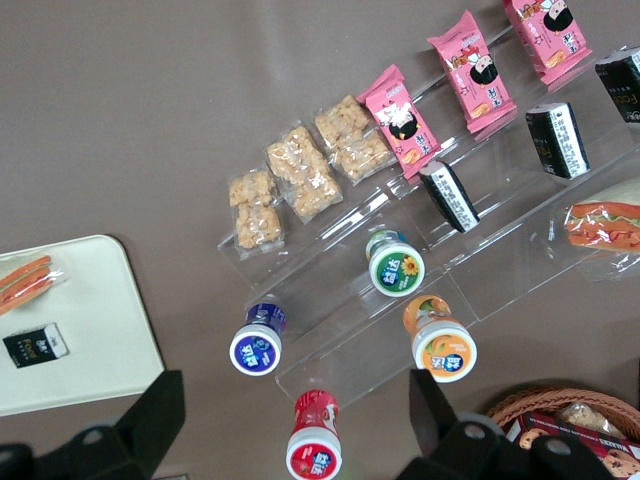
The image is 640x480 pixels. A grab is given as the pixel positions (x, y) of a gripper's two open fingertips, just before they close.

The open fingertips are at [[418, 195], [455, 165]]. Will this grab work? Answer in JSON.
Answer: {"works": true}

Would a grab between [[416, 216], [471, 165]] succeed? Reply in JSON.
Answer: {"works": true}

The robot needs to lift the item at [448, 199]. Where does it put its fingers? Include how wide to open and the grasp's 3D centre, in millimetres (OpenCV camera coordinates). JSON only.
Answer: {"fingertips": [[425, 208], [466, 182]], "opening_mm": 52, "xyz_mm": [135, -50, 426]}

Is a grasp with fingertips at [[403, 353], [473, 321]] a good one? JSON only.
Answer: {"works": true}

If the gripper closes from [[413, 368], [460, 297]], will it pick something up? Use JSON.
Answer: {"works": true}

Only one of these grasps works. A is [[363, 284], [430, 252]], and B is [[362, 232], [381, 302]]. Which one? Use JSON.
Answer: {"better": "A", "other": "blocked"}

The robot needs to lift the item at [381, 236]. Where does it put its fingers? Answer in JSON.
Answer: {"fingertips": [[362, 276], [426, 248]]}

